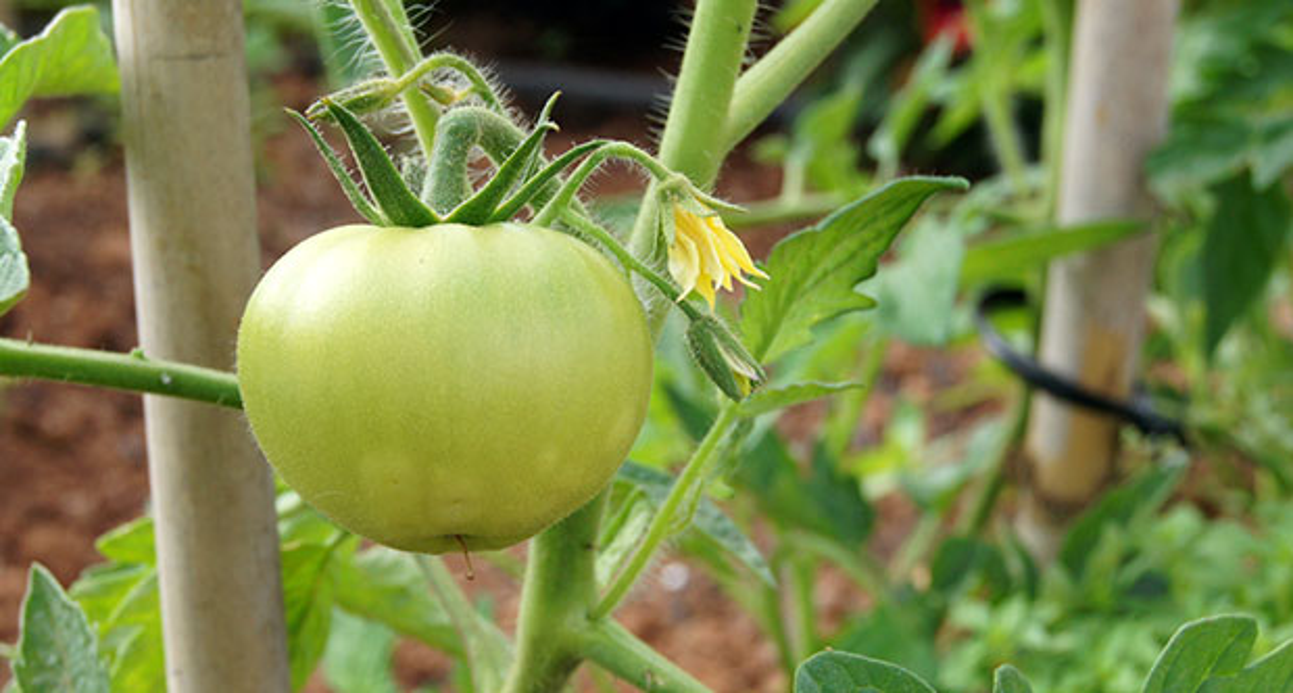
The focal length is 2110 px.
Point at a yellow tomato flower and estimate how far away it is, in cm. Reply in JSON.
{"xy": [708, 253], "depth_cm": 39.0}
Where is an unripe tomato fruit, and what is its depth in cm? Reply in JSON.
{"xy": [443, 378], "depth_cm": 35.8}
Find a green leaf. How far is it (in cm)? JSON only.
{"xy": [831, 266], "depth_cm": 44.9}
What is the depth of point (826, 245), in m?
0.445
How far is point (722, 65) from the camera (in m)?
0.452
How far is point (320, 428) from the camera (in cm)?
36.5
